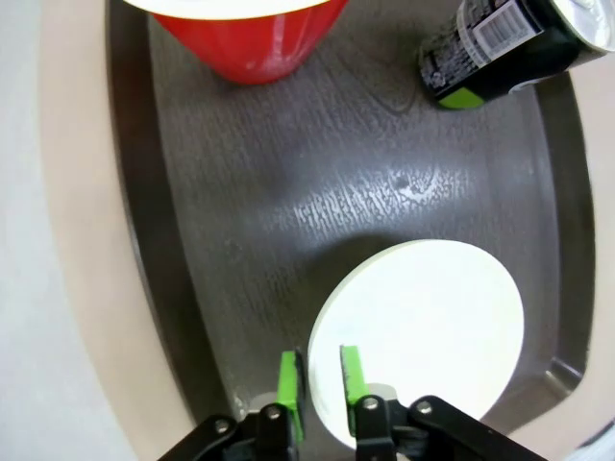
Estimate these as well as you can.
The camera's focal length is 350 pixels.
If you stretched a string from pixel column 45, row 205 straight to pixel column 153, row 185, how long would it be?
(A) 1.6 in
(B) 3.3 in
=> B
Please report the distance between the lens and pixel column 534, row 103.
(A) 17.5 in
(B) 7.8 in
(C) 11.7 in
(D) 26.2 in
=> B
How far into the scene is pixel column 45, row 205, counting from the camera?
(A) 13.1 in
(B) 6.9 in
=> B
